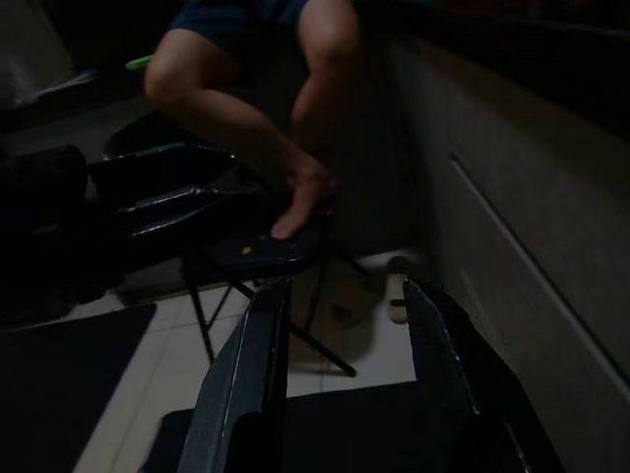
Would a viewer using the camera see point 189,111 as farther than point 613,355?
Yes

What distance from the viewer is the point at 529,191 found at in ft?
1.171

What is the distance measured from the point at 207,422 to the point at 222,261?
0.921 metres

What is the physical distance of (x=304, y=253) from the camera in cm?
92.8

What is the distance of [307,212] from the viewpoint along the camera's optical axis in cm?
99.8

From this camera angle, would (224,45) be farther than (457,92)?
Yes

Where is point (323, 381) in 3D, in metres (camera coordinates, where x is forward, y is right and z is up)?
(1.039, 0.029, -0.395)

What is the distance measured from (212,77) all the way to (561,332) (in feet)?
2.710

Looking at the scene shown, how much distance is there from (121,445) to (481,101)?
114.4cm

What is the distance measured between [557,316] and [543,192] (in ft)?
0.382

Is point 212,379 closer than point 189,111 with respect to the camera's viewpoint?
Yes

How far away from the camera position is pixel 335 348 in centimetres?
112.9

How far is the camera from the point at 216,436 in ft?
0.206

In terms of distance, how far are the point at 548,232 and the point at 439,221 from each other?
21.82 inches

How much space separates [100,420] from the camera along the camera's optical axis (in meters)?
1.110

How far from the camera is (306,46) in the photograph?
837 mm

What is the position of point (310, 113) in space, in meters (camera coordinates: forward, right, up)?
(0.889, -0.004, 0.259)

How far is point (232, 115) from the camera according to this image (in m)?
0.882

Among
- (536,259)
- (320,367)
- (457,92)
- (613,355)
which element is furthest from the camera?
(320,367)

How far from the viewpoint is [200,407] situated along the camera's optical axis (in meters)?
0.069

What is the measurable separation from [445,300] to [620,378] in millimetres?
279

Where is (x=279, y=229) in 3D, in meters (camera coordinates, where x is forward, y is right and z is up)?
(1.006, -0.083, 0.003)

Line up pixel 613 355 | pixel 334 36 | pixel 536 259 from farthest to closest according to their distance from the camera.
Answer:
pixel 334 36 > pixel 536 259 > pixel 613 355
